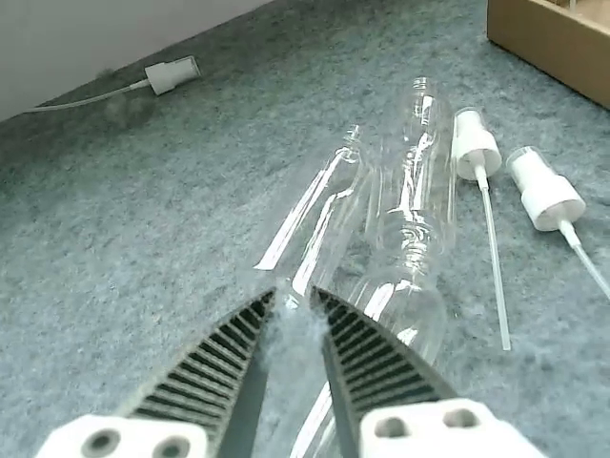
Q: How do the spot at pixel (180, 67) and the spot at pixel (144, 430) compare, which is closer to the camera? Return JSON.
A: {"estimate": "spot at pixel (144, 430)"}
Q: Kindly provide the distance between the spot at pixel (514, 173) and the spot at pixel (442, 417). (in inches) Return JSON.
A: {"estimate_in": 7.1}
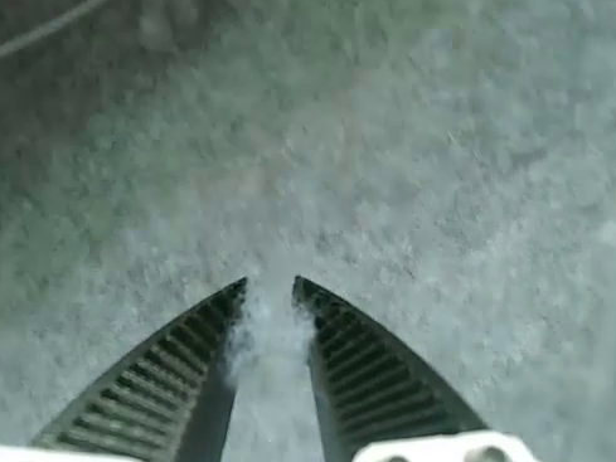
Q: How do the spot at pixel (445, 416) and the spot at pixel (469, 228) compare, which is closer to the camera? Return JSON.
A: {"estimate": "spot at pixel (445, 416)"}
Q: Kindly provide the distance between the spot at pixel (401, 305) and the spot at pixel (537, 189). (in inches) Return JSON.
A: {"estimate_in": 2.3}
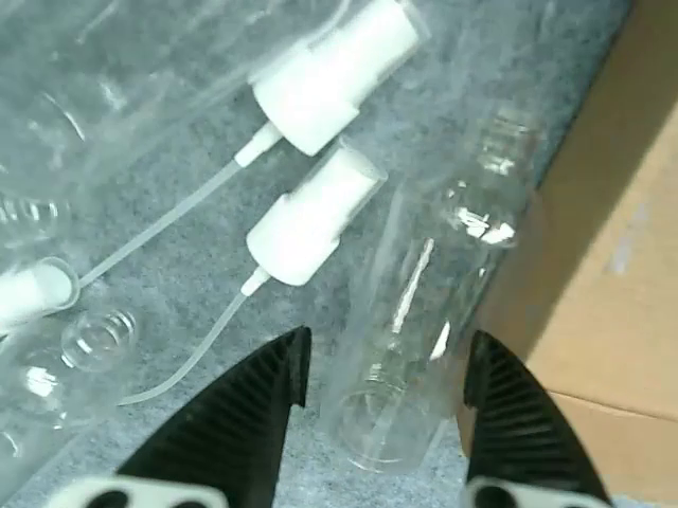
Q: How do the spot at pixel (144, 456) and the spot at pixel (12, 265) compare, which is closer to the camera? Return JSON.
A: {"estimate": "spot at pixel (144, 456)"}
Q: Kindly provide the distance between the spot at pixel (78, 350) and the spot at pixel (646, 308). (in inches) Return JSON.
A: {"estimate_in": 7.9}
